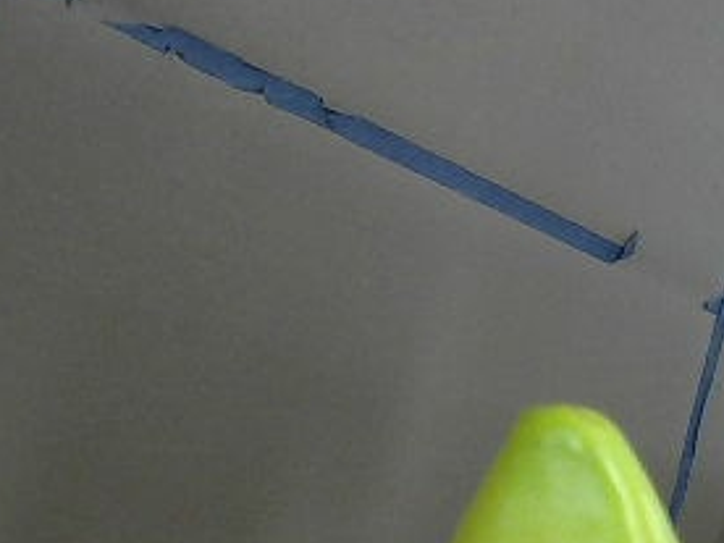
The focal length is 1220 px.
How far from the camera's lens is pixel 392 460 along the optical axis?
0.470m

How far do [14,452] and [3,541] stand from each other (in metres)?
0.027

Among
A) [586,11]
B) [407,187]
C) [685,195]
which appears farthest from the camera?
[685,195]

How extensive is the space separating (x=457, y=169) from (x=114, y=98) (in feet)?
0.488

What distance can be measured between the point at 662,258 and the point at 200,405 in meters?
0.251

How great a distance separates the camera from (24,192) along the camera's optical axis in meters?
0.366

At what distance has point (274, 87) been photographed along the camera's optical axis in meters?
0.417

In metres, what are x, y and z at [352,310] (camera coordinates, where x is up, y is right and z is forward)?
(-0.014, -0.003, 0.450)

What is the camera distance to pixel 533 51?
1.627 ft

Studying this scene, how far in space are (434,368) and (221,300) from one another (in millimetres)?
104

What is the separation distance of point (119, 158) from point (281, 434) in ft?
0.380

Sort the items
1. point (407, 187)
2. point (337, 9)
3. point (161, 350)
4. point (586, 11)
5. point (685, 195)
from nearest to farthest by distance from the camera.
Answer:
point (161, 350)
point (337, 9)
point (407, 187)
point (586, 11)
point (685, 195)

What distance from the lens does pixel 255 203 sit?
1.368 feet

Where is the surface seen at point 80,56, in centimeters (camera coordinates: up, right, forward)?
(6.5, -8.5, 37.1)

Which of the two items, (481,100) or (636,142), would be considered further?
(636,142)

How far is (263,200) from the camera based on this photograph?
41.9cm

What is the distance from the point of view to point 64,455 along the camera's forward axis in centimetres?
38.3

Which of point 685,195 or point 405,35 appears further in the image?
point 685,195

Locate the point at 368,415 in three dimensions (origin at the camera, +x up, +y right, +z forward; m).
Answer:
(-0.054, 0.003, 0.460)

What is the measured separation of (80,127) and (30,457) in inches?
3.96

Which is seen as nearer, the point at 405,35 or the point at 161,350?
the point at 161,350

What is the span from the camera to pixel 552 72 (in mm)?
504

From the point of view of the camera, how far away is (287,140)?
1.387ft
